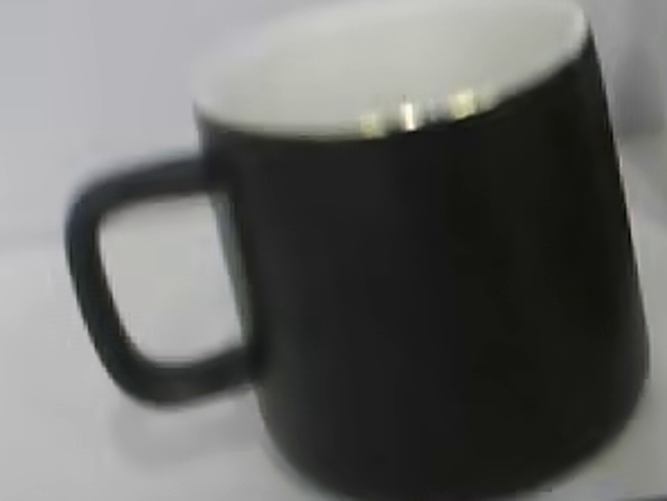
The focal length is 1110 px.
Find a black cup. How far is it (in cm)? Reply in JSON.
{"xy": [406, 163], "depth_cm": 19.2}
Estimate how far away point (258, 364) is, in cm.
23.2
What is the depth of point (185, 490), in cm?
24.7
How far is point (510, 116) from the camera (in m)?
0.20
